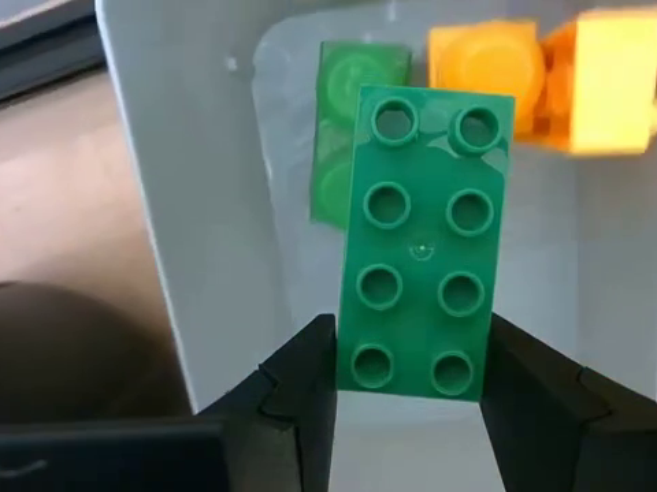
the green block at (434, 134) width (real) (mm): 28
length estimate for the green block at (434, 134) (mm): 58
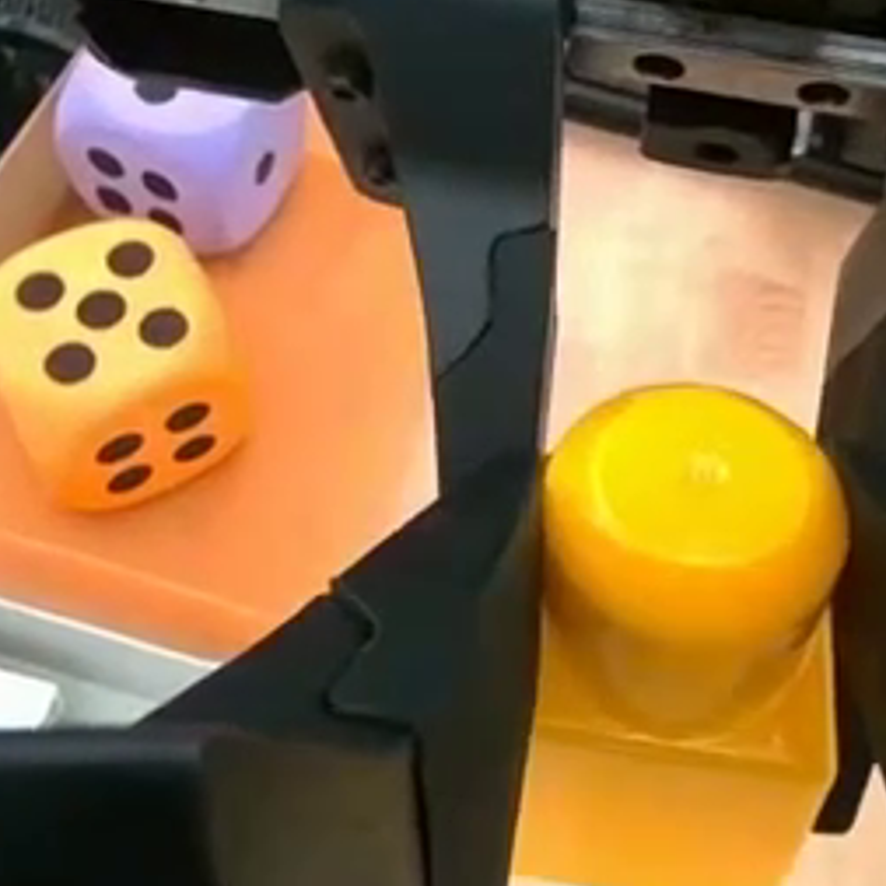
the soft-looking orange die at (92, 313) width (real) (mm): 77
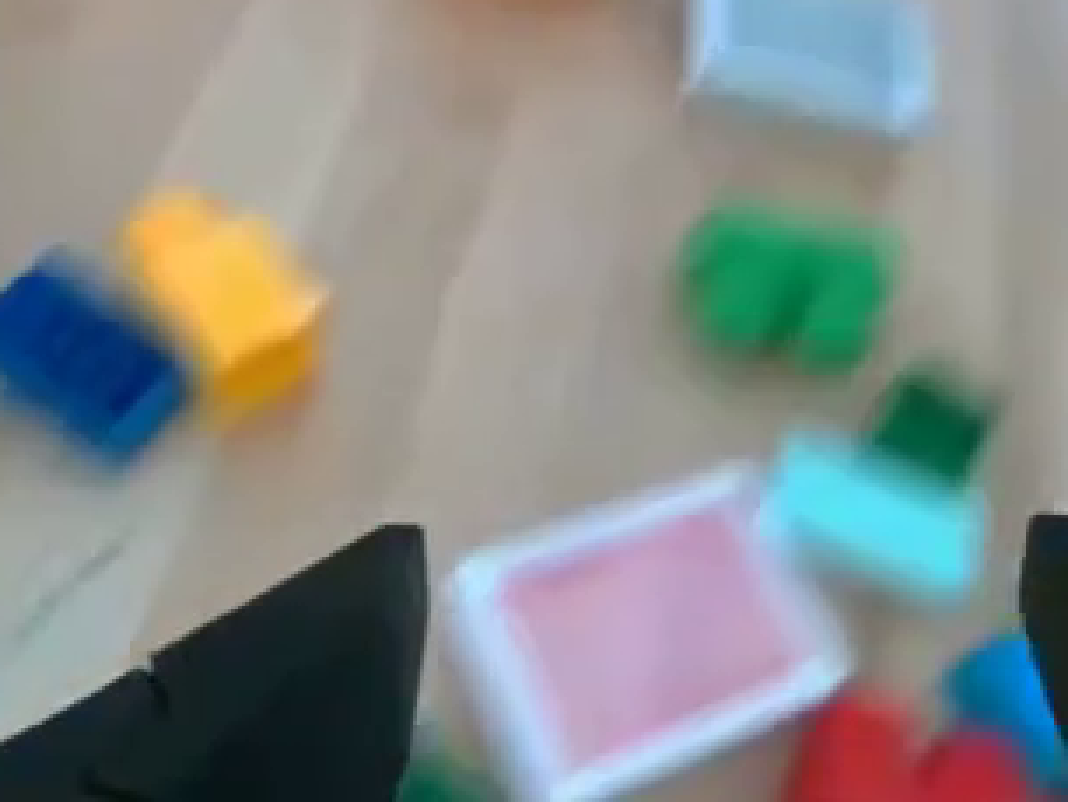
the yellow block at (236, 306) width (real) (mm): 35
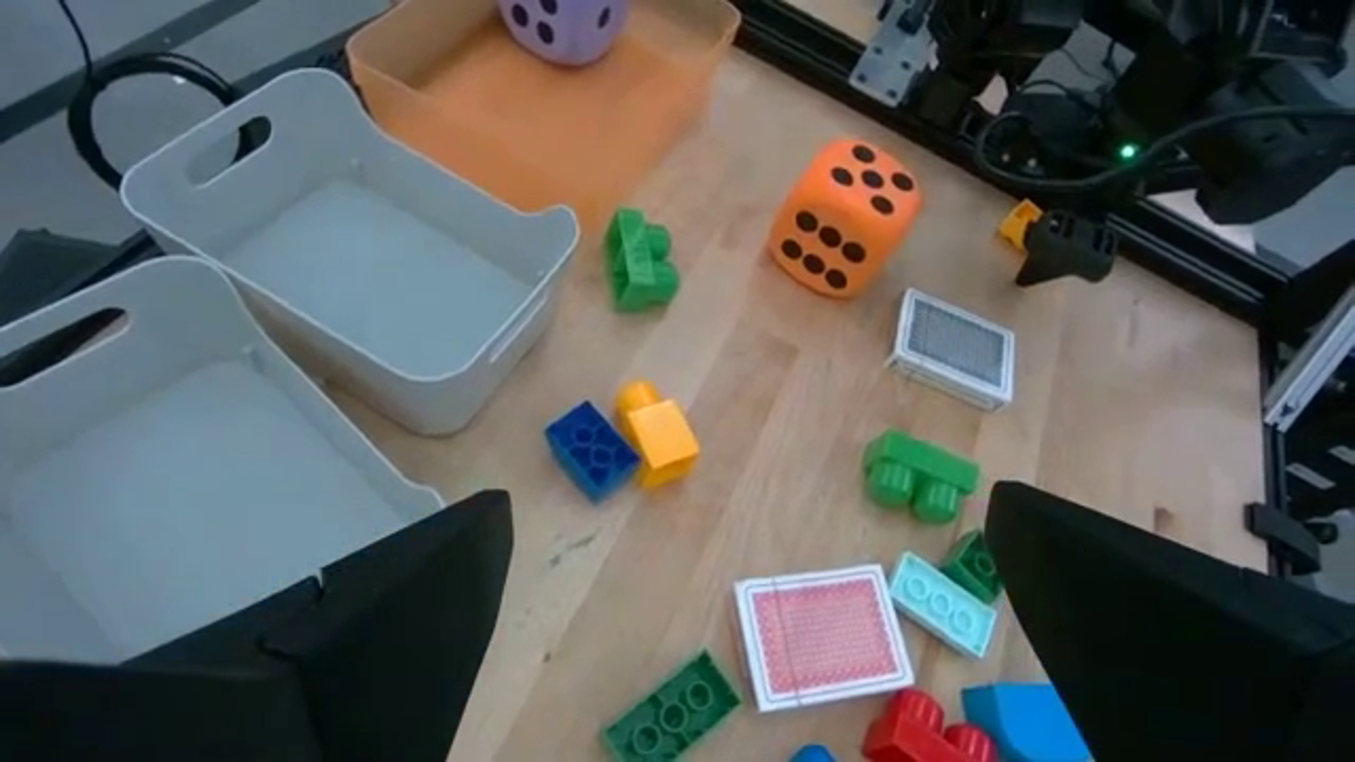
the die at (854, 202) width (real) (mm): 79
